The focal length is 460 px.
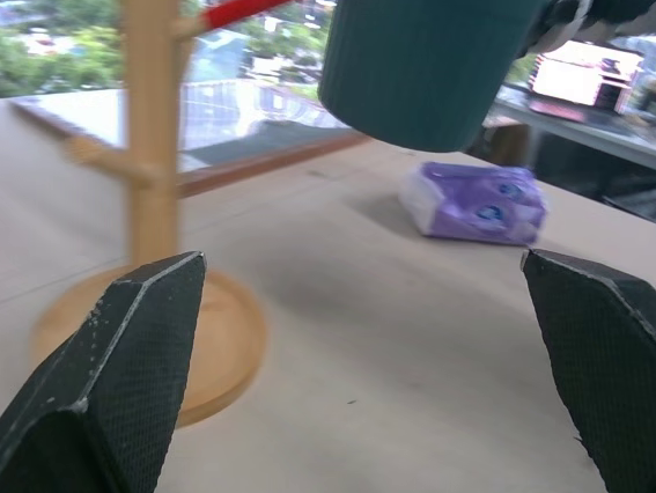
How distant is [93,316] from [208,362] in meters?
0.163

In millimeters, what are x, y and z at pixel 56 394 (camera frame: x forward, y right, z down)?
(57, -34, 19)

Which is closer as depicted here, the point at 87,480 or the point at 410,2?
the point at 87,480

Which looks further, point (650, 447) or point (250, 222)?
point (250, 222)

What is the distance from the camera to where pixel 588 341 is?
7.6 cm

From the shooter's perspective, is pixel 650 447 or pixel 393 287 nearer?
pixel 650 447

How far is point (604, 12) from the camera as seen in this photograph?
28.5 centimetres

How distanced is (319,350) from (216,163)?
0.244m

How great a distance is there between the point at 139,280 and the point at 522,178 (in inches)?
16.25

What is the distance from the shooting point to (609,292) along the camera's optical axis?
7.2 cm

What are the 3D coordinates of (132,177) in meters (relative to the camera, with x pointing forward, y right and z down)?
(0.196, -0.085, -0.030)

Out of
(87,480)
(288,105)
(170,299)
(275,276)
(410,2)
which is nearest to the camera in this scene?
(87,480)

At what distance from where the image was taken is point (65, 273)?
0.943ft

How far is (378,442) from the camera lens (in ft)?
0.703

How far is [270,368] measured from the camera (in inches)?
9.78

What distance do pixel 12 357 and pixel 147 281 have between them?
199 millimetres

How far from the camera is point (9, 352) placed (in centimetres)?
22.4

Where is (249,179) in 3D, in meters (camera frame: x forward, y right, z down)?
(0.463, -0.080, -0.068)

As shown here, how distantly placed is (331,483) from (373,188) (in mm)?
350

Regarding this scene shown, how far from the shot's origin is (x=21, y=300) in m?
0.260

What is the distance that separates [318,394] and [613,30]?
30.0 centimetres

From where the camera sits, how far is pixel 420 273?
0.356 metres

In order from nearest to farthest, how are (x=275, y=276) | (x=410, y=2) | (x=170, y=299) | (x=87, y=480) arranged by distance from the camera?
(x=87, y=480) → (x=170, y=299) → (x=410, y=2) → (x=275, y=276)
